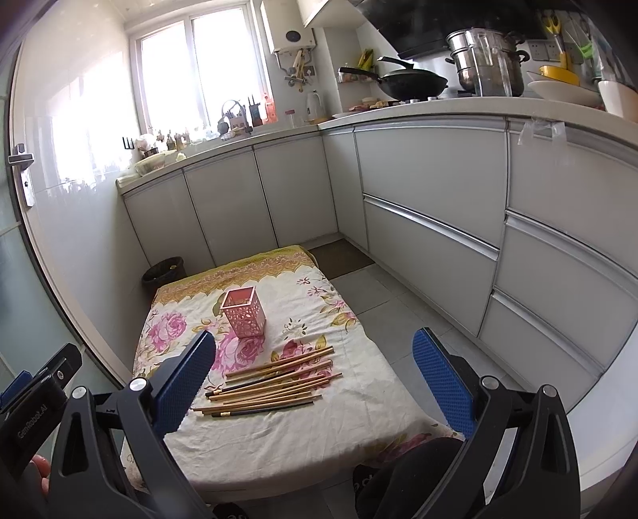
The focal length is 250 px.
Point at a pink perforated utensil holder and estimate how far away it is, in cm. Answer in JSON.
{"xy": [242, 309], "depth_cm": 51.9}
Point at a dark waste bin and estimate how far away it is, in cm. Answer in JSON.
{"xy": [160, 278], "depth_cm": 100.3}
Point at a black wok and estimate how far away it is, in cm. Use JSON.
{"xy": [406, 83], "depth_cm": 74.5}
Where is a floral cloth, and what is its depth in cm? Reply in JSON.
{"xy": [366, 418], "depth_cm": 33.2}
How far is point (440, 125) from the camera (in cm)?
52.1
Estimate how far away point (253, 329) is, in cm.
55.2
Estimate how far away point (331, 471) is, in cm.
28.4
